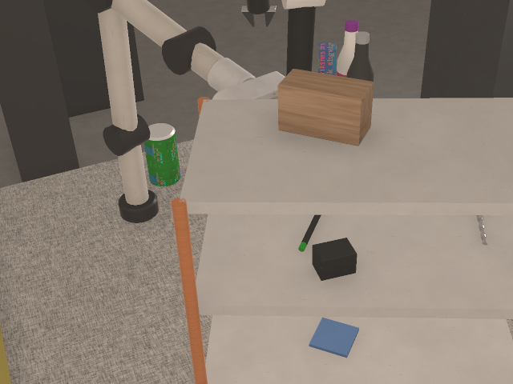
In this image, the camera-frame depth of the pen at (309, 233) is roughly 3 feet.
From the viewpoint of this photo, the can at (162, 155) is 5 feet away.
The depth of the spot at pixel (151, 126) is 5 feet.
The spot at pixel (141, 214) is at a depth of 4 feet.
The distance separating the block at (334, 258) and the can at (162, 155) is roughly 2 feet.
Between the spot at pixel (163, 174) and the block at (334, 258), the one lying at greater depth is the spot at pixel (163, 174).
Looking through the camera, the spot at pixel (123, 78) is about 4 feet away.
